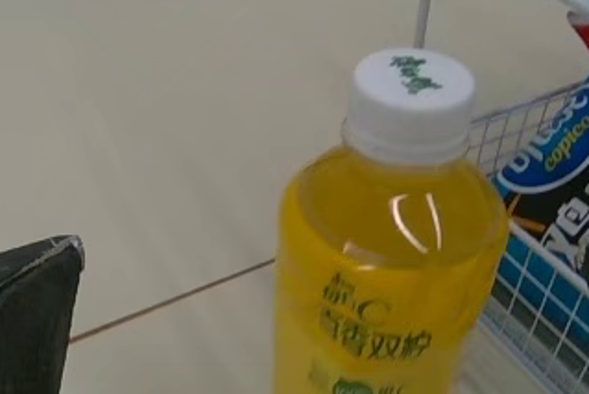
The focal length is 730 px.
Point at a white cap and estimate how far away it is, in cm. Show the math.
Pixel: (410, 106)
Edge pixels: (352, 100), (471, 114)
Size in the image = √((471 − 352)² + (114 − 100)²) = 120 px
Physical size ≈ 2.8 cm
Distance = focal length × physical size / size in the image = 730 × 2.8 / 120 = 17.0 cm
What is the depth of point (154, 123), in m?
0.40
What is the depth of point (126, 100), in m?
0.42
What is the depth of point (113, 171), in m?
0.37
